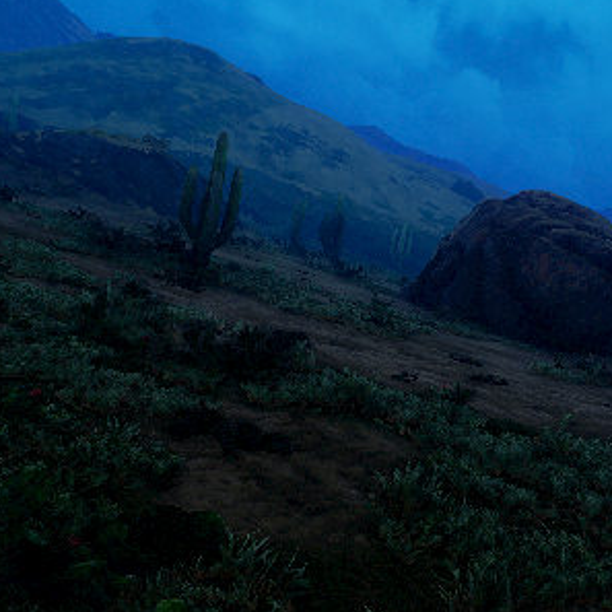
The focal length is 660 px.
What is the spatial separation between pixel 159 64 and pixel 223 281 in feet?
248

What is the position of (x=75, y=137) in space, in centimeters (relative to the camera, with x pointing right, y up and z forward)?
(-1115, 799, 3819)

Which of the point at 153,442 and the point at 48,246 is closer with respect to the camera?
the point at 153,442

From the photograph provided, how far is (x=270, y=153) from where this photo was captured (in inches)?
2880

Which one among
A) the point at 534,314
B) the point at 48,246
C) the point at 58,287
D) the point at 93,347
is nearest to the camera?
the point at 93,347

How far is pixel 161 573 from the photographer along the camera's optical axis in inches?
116

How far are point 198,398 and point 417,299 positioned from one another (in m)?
18.8

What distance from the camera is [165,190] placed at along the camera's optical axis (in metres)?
37.3

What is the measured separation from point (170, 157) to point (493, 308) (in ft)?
82.8

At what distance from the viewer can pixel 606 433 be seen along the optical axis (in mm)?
8042

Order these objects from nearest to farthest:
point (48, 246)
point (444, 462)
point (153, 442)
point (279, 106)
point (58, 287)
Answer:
point (153, 442) → point (444, 462) → point (58, 287) → point (48, 246) → point (279, 106)

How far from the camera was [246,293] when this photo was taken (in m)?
14.1

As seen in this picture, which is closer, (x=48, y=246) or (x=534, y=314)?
(x=48, y=246)

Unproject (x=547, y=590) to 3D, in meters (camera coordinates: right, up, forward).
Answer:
(1.31, -1.54, 3.23)

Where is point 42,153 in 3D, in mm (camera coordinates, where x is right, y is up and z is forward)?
(-12235, 6825, 36609)

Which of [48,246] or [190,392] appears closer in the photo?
[190,392]

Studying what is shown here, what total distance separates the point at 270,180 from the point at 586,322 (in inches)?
2047

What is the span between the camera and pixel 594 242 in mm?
18384

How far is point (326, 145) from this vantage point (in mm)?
81066

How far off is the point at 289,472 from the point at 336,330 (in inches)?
288

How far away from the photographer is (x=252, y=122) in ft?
254

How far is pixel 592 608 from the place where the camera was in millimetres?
3285

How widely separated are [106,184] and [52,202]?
7557 mm
